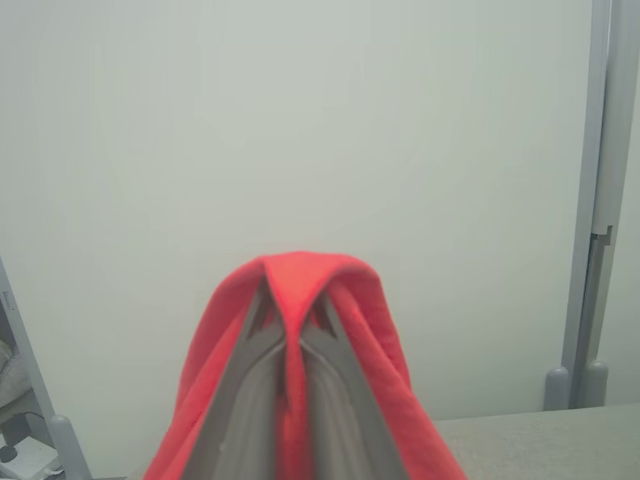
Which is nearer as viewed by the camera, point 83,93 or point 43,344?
point 83,93

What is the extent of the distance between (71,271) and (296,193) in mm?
398

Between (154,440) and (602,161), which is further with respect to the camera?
(154,440)

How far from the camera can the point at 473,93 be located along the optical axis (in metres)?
0.599

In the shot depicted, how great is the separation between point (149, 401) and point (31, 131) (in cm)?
49.9

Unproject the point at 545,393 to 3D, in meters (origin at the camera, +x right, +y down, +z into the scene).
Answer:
(0.420, 0.286, 0.742)

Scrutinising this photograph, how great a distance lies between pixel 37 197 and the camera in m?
0.596

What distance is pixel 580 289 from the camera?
69.1 cm

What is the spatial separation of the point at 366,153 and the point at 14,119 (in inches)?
21.13

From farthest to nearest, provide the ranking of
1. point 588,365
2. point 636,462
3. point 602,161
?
point 588,365 → point 602,161 → point 636,462

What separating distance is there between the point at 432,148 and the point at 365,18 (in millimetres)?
209

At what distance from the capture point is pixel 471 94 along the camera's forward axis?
23.58 inches

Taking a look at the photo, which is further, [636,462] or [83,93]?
[83,93]

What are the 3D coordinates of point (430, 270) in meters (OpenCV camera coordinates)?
(0.184, 0.051, 0.667)

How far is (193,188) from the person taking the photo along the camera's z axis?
1.996 feet

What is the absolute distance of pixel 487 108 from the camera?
23.84 inches

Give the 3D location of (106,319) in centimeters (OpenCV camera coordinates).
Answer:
(-36.9, 13.7, 65.8)

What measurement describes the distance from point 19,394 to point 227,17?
1302 millimetres

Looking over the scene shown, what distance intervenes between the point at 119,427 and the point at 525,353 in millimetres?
765

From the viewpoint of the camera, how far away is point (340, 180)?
2.037ft

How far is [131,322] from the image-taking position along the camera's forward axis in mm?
662

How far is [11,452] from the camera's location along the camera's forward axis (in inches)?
36.08

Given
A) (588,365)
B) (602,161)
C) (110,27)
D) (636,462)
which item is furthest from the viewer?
(588,365)
